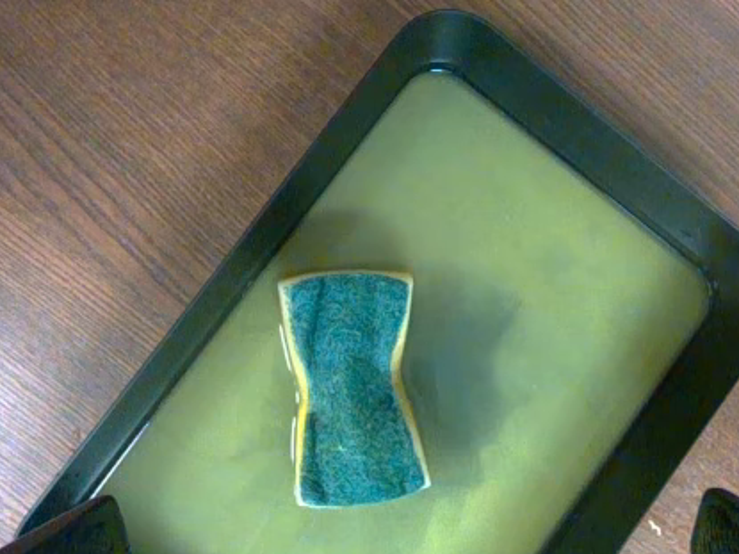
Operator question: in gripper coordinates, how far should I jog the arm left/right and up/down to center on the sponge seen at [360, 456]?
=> left: 2.0 centimetres / down: 7.2 centimetres
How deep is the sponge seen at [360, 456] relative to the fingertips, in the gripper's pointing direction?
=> around 10.6 centimetres
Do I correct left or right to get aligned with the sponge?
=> left
